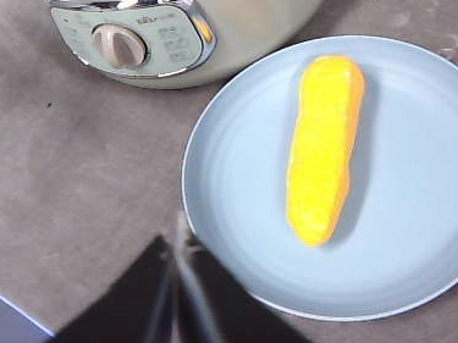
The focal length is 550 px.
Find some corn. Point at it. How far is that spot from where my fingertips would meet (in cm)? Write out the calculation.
Where the fingertips would meet: at (176, 244), depth ≈ 13.4 cm
Corn: at (325, 151), depth ≈ 33.6 cm
Forward = object depth − fingertip depth = 33.6 − 13.4 = 20.2 cm
Right of the fingertips ≈ 9.1 cm
Down from the fingertips ≈ -1.8 cm
Total distance = √(forward² + right² + down²) = √(20.2² + 9.1² + (-1.8)²) = 22.2 cm
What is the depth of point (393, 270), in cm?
32.1
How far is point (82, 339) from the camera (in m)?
0.08
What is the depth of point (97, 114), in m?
0.47
